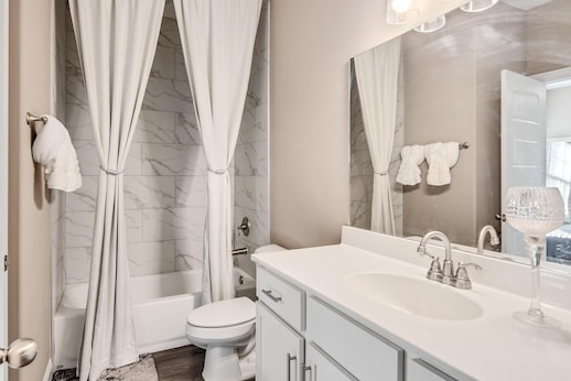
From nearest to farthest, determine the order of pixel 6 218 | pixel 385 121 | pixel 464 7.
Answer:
pixel 6 218 < pixel 464 7 < pixel 385 121

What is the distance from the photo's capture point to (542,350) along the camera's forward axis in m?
0.71

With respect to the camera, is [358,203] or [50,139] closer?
[50,139]

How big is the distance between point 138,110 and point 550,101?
2088 millimetres

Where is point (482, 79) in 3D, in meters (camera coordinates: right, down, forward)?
(0.70, -0.39, 1.22)

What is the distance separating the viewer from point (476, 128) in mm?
1244

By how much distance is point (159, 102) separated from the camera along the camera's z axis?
9.96 feet

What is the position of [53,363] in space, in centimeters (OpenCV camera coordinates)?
(-144, 108, 199)

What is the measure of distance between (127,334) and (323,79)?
79.4 inches

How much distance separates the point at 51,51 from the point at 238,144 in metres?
1.65

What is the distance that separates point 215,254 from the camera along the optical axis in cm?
234

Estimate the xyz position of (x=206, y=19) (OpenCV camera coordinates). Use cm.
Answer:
(-56, -120, 238)

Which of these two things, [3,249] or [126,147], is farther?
[126,147]

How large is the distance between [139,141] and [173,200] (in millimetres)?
610

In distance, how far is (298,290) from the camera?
1198 millimetres

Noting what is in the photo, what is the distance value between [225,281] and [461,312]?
1650 mm

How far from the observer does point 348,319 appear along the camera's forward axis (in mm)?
951

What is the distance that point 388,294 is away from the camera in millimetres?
1284

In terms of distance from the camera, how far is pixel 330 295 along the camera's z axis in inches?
40.4

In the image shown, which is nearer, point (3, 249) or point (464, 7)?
point (3, 249)

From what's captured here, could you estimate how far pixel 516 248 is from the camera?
1115mm

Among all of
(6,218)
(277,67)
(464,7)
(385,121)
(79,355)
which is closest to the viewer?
(6,218)

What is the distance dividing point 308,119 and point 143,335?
1841mm
